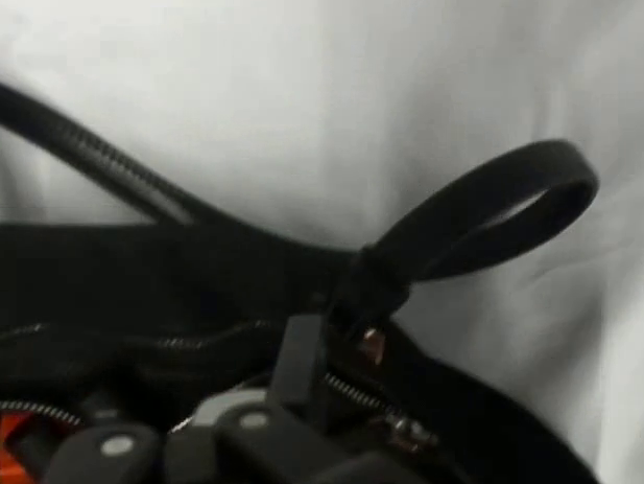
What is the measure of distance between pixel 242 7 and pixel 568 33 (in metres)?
0.12

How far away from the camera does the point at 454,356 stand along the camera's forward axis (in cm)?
30.8

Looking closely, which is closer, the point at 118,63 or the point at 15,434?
the point at 15,434

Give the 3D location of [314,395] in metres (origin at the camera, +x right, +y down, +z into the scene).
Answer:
(-0.001, 0.027, 0.134)

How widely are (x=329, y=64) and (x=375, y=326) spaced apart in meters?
0.11

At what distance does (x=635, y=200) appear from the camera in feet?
0.91

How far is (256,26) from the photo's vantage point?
0.907 ft

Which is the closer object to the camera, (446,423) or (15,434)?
(446,423)

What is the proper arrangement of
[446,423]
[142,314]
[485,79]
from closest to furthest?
[446,423], [142,314], [485,79]

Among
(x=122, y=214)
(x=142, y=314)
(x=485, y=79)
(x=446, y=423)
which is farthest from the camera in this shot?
(x=122, y=214)

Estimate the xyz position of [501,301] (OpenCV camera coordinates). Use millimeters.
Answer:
(71, 24, 297)

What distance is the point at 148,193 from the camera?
0.969ft

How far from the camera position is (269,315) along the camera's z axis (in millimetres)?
252

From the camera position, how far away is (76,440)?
0.11 metres

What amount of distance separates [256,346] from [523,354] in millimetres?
111

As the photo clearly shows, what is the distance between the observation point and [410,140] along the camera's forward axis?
0.927ft

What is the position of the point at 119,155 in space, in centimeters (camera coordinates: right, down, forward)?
(-7.5, -3.3, 29.5)

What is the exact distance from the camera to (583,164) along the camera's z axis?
0.23 metres

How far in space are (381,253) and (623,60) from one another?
0.409 ft

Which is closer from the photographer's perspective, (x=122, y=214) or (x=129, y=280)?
(x=129, y=280)

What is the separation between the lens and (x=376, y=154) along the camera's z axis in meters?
0.29

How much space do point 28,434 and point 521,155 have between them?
184 mm

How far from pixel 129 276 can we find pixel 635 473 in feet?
0.73
